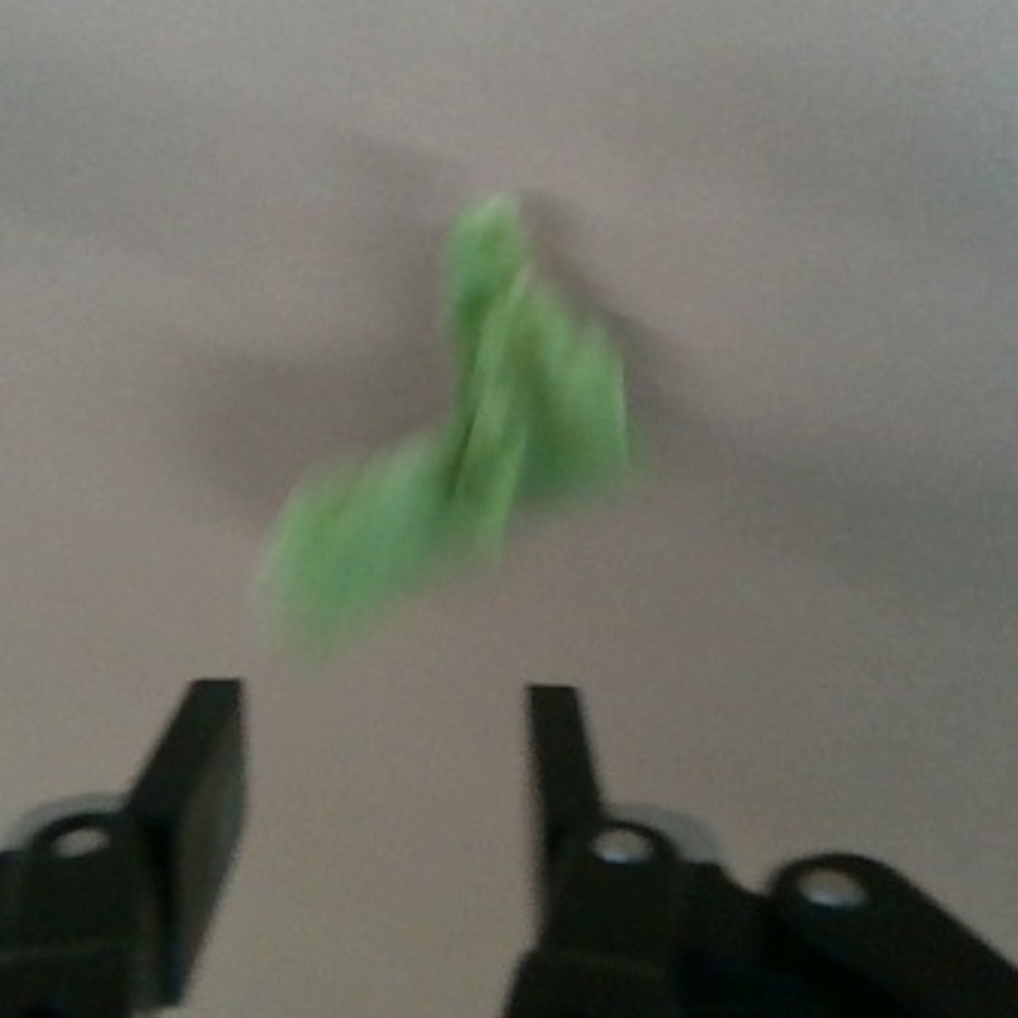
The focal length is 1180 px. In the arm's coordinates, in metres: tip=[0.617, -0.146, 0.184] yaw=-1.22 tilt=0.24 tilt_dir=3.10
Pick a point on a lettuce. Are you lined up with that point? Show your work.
Lettuce: at (475, 423)
Going straight down, the gripper lands at: (476, 373)
Gap right in the image ~ -0.001 m
Gap up in the image ~ -0.018 m
Image right, in the arm's axes = (cos(yaw), sin(yaw)) = (cos(-1.22), sin(-1.22)) = (0.344, -0.939)
Image up, in the arm's axes = (-sin(yaw), cos(yaw)) = (0.939, 0.344)
Move = gap right * image right + gap up * image up = -0.001 * (0.344, -0.939) + (-0.018) * (0.939, 0.344) = (-0.017, -0.005) m
New position = tip + move = (0.617, -0.146) + (-0.017, -0.005) = (0.600, -0.151) m
Length of the move = sqrt((-0.017)**2 + (-0.005)**2) = 0.018 m
Lined up (within 0.02 m)? 0.018 < 0.02, so yes
